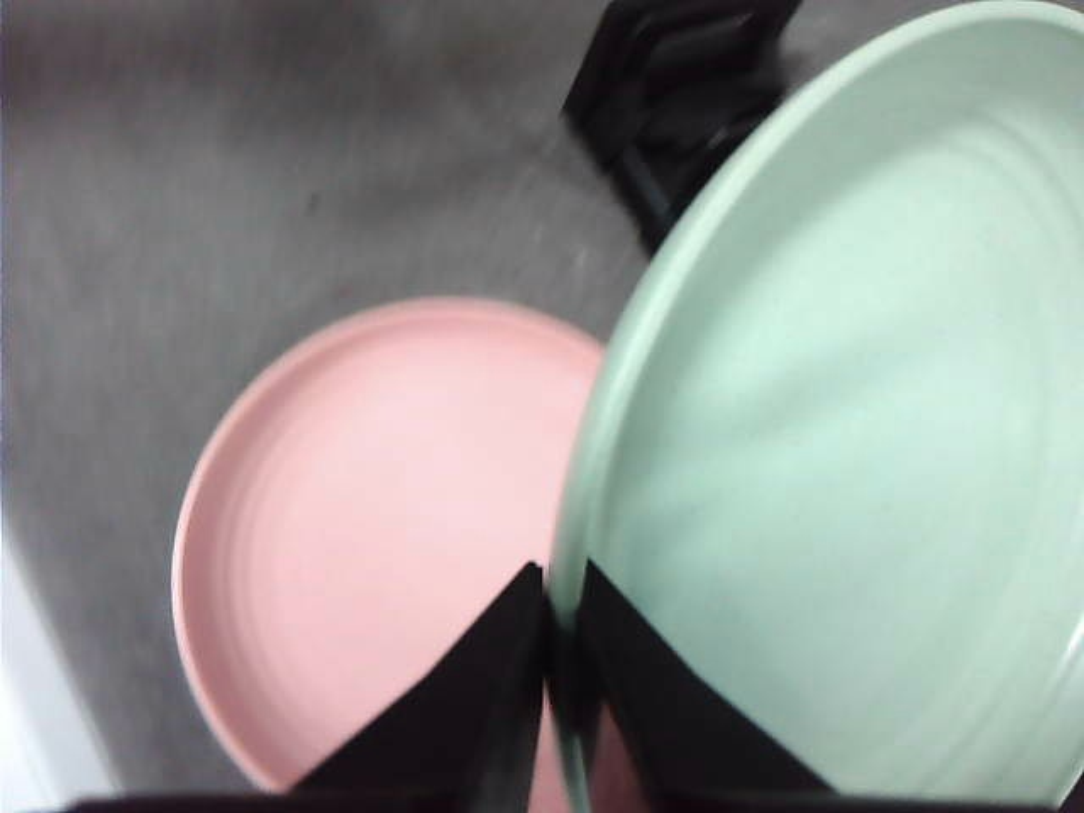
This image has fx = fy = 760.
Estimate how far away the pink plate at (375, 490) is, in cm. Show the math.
Actual size ≈ 20.9 cm
Opposite edges: (185, 669), (560, 323)
Size in pixels = √((560 − 185)² + (669 − 323)²) = 510 px
Distance = focal length × actual size / size in pixels = 760 × 20.9 / 510 = 31.1 cm
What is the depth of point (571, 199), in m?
0.393
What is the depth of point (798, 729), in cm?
17.3
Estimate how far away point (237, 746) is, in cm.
26.7
